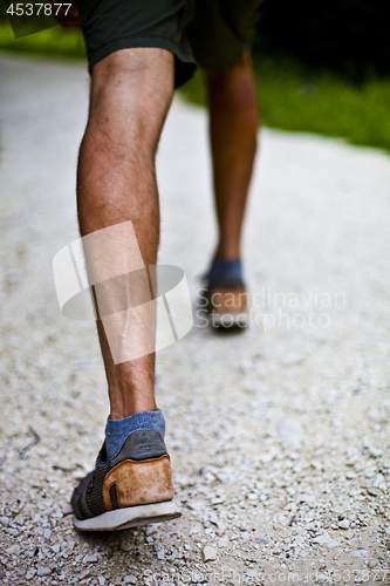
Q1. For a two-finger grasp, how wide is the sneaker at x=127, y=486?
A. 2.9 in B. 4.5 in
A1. B

